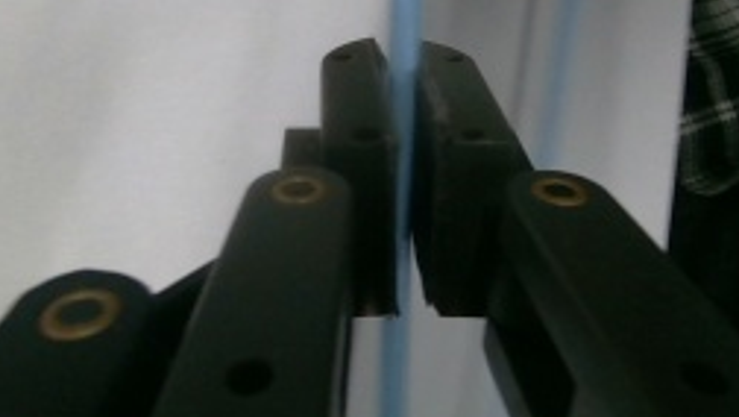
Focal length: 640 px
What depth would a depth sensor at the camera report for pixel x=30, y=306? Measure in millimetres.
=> 63 millimeters
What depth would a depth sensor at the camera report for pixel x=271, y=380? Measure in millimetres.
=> 55 millimeters
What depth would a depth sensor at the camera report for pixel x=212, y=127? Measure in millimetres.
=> 198 millimeters
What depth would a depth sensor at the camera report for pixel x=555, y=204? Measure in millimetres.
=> 78 millimeters
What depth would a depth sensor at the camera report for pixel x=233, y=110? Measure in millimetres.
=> 201 millimeters
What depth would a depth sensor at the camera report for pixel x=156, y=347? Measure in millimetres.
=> 64 millimeters
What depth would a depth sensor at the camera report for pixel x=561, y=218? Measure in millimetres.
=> 75 millimeters
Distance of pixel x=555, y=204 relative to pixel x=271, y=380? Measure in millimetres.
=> 41 millimeters
